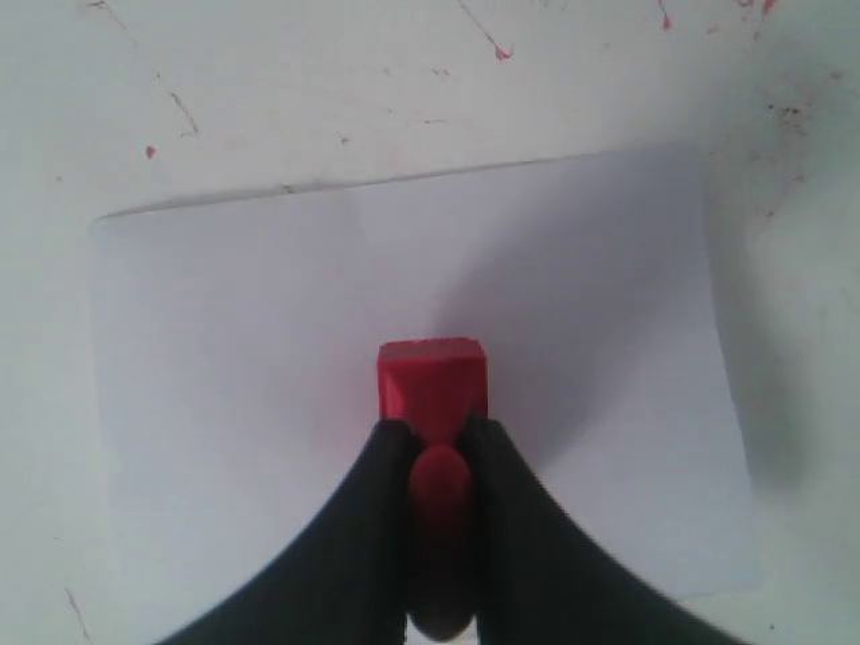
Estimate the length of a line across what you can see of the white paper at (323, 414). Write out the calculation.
Actual span ≈ 15.0 cm
Edge pixels: (105, 441), (722, 365)
Span in the image = √((722 - 105)² + (441 - 365)²) = 622 px
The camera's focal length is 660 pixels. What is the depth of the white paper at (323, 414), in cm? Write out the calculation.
Depth = focal length · actual span / span in the image = 660 · 15.0 / 622 = 15.9 cm
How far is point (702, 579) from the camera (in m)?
0.166
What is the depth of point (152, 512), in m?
0.159
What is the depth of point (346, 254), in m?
0.158
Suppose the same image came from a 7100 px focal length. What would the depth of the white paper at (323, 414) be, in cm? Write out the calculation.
Depth = focal length · actual span / span in the image = 7100 · 15.0 / 622 = 171.2 cm
